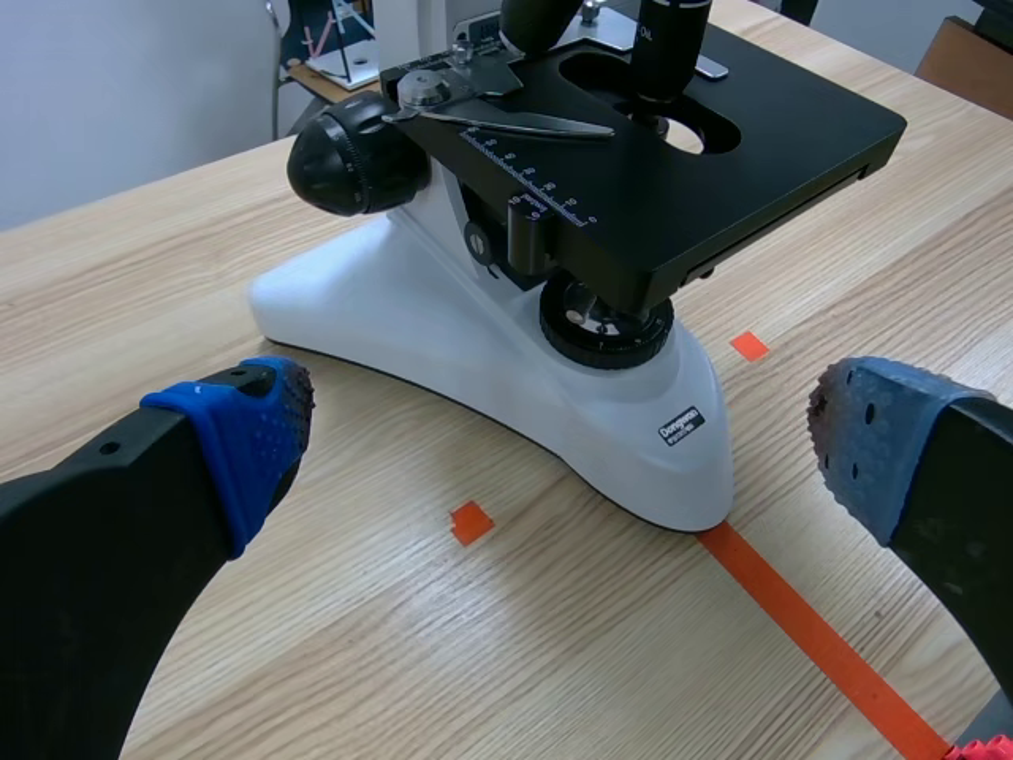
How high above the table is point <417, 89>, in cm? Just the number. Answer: 19.3
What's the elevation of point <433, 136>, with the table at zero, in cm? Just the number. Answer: 18.1
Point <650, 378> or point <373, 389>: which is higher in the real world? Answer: point <650, 378>
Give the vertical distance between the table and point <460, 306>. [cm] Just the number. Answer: 6.2
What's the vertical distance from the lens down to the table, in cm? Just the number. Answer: 30.0
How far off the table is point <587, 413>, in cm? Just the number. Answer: 6.2
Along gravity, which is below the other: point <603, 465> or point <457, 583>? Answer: point <457, 583>
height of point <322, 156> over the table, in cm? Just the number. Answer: 13.7
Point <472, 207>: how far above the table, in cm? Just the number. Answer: 12.2
